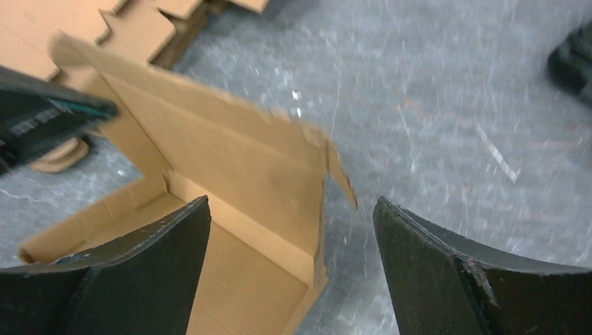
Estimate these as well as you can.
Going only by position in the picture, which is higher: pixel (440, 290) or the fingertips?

the fingertips

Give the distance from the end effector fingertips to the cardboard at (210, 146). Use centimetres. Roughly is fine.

9 cm

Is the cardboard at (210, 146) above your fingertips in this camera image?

yes

